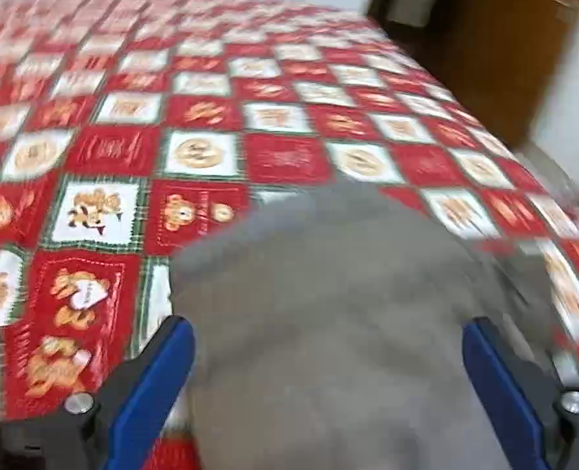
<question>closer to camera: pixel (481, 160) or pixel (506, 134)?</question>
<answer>pixel (481, 160)</answer>
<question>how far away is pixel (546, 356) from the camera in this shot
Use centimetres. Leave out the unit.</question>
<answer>27.1</answer>
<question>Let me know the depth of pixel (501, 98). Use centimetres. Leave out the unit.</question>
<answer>210.7</answer>
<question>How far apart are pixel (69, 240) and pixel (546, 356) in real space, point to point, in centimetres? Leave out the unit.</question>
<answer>40.3</answer>
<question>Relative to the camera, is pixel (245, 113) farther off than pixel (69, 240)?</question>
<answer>yes</answer>
